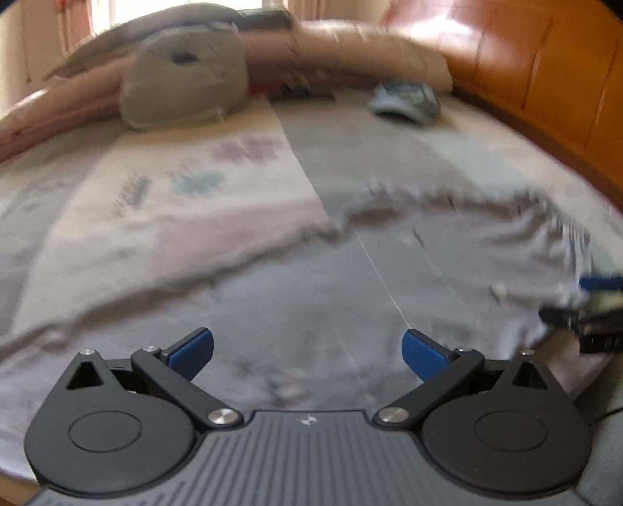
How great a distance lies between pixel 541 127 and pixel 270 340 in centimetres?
90.3

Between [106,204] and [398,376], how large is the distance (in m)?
0.38

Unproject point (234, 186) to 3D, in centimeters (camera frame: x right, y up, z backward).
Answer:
(-8.8, 9.1, -33.3)

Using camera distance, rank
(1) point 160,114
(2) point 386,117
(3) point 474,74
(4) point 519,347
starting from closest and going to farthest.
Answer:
1. (4) point 519,347
2. (1) point 160,114
3. (2) point 386,117
4. (3) point 474,74

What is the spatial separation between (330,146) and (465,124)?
443 millimetres

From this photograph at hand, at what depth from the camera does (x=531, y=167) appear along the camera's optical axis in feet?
1.46

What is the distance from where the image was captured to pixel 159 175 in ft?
1.18

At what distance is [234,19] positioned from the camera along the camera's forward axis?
59.2cm

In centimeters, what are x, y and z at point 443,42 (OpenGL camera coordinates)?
(56.9, 92.7, -85.8)

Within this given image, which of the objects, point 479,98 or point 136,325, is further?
point 479,98

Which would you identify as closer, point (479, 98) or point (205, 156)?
point (205, 156)

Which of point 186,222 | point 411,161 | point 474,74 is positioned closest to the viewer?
point 186,222

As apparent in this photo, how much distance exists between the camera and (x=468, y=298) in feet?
0.69

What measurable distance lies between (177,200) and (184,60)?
486mm

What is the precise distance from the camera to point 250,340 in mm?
183

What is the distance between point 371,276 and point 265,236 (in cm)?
10.3

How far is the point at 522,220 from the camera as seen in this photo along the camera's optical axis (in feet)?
0.95

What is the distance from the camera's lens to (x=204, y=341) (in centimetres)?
12.2

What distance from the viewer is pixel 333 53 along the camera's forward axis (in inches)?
26.69

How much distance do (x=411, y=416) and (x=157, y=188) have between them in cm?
37.4

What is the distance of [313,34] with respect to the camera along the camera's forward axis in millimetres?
659

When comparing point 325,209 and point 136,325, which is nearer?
point 136,325

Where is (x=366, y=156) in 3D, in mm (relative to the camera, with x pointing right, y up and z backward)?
(85, 155, -399)
